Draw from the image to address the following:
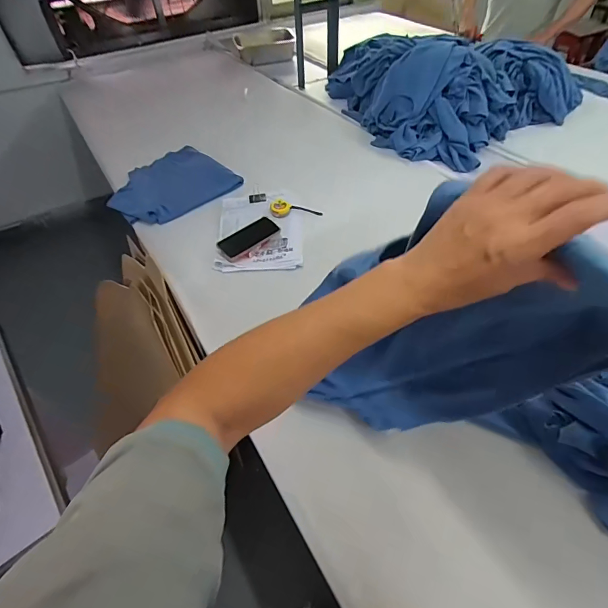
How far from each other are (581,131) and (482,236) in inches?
58.03

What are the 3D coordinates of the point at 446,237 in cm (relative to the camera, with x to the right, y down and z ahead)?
(11.5, -5.4, 31.7)

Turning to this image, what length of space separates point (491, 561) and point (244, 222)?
884 mm

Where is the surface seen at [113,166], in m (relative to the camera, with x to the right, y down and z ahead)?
(-0.760, -0.547, 1.557)

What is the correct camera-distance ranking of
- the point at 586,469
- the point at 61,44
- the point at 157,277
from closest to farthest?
the point at 586,469 → the point at 157,277 → the point at 61,44

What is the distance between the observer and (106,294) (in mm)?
1084

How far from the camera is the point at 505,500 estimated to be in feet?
2.005

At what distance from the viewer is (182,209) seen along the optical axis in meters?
1.130

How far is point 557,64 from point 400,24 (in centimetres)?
136.3

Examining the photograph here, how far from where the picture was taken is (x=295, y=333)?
0.316 metres

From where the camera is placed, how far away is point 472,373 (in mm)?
628

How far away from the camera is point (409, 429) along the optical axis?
66.9 cm

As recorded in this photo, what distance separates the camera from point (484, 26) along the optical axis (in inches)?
74.66

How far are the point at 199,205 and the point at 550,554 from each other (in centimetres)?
108.8

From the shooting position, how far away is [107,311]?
1.058 meters

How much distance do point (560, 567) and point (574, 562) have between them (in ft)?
0.077

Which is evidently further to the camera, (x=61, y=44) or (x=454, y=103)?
(x=61, y=44)

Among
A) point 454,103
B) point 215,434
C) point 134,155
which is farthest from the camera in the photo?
point 134,155

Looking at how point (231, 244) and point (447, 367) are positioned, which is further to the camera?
point (231, 244)

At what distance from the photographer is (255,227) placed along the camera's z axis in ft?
3.361

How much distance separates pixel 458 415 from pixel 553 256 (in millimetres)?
418

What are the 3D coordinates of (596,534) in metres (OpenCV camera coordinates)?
(0.433, 0.342, 0.579)
